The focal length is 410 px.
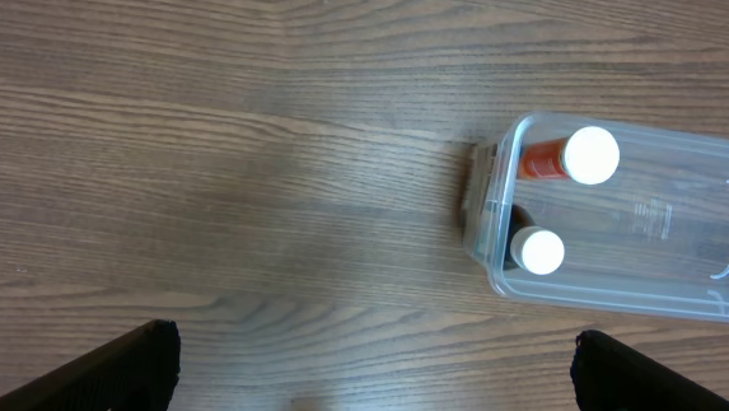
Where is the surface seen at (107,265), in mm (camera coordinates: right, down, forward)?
(-217, 51, 354)

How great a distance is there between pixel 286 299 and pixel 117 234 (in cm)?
15.3

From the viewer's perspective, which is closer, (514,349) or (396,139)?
(396,139)

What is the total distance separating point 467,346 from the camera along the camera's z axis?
1.281ft

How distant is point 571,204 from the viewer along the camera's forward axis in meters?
0.391

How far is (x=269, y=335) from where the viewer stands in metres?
0.372

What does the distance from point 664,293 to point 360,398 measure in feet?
1.048

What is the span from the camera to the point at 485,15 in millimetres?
369

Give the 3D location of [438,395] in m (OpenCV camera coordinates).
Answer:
(0.070, 0.179, 0.391)

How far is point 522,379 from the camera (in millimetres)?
398

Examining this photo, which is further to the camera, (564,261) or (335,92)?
(564,261)

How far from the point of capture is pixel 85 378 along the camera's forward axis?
0.068m

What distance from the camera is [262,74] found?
355mm

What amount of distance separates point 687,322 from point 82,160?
23.27 inches

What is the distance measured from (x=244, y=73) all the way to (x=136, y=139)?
4.18 inches

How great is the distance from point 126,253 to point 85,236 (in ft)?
0.117

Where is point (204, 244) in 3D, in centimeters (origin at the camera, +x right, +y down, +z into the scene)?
(-13.8, 3.4, 36.1)

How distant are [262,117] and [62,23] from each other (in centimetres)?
17.5

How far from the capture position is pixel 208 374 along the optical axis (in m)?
0.369

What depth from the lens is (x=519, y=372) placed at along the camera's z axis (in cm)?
39.8

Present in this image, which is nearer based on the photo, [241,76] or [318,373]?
[241,76]
